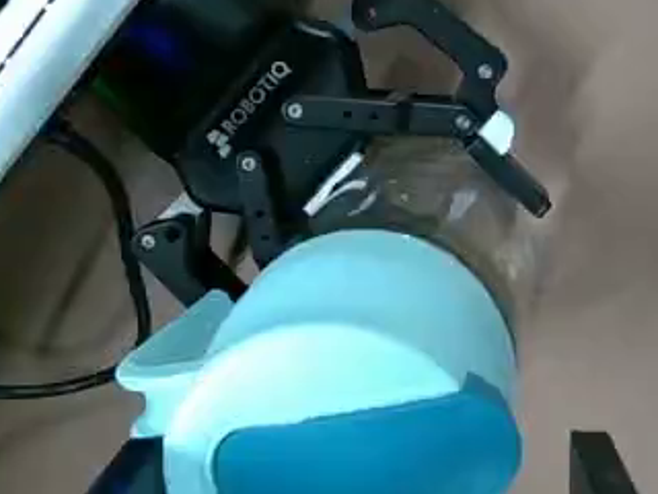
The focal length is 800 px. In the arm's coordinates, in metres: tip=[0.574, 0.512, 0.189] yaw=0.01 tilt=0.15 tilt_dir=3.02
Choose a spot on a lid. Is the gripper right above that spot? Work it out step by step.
Lid: pixel (334, 425)
Where the gripper would land: (376, 451)
Offset right in the image ≈ -0.002 m
Offset up in the image ≈ 0.015 m
Image right, in the arm's axes = (cos(yaw), sin(yaw)) = (cos(0.01), sin(0.01)) = (1.000, 0.010)
Image up, in the arm's axes = (-sin(yaw), cos(yaw)) = (-0.010, 1.000)
Move = offset right * image right + offset up * image up = -0.002 * (1.000, 0.010) + 0.015 * (-0.010, 1.000) = (-0.002, 0.015) m
Goal = tip + move = (0.574, 0.512) + (-0.002, 0.015) = (0.572, 0.527) m
Length of the move = sqrt((-0.002)^2 + 0.015^2) = 0.015 m
Lined up (within 0.02 m)? 0.015 < 0.02, so yes
